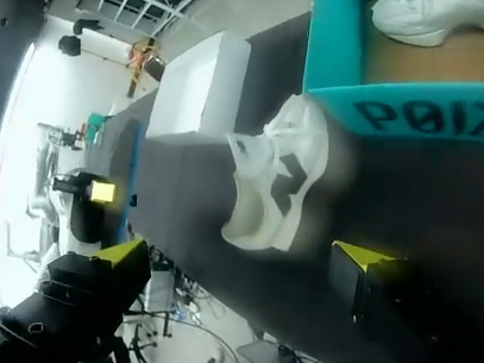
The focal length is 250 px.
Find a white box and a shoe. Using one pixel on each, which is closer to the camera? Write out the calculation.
White box: at (215, 94), depth ≈ 59.2 cm
Shoe: at (281, 162), depth ≈ 39.2 cm
Compare the depths: 39.2 < 59.2
Closer to the camera: shoe
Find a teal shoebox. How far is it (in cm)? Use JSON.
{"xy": [347, 94], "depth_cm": 24.8}
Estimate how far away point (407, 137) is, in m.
0.313
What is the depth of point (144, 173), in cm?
106.7
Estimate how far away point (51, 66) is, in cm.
336.8
